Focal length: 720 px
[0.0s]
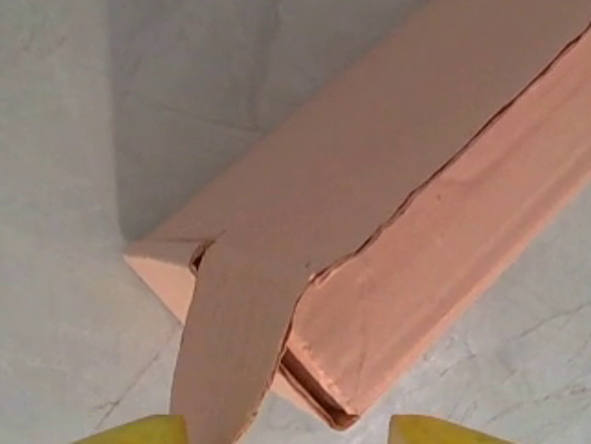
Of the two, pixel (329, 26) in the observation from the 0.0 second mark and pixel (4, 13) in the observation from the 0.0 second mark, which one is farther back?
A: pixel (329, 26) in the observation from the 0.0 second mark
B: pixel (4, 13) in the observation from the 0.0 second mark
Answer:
A: pixel (329, 26) in the observation from the 0.0 second mark
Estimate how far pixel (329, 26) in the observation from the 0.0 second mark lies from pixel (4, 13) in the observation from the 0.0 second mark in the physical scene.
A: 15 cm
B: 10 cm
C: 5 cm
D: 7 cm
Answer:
B: 10 cm
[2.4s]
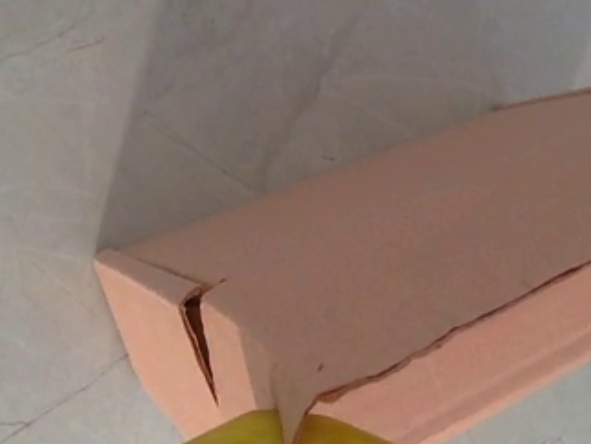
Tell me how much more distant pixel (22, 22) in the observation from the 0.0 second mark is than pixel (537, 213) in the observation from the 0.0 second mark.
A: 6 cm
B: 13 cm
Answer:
A: 6 cm
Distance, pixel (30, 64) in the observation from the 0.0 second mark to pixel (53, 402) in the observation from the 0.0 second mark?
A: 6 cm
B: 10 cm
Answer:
B: 10 cm
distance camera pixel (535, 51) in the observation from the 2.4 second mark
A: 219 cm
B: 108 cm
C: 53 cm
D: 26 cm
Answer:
D: 26 cm
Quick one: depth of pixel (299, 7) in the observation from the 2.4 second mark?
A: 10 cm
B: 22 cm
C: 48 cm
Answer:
B: 22 cm
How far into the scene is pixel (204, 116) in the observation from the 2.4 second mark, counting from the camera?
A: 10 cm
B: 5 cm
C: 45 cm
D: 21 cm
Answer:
D: 21 cm
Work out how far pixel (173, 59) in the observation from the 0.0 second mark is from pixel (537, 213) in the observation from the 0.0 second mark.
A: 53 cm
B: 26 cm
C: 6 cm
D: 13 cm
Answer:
D: 13 cm
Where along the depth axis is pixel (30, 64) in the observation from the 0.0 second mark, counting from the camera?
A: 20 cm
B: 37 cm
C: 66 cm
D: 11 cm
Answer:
A: 20 cm
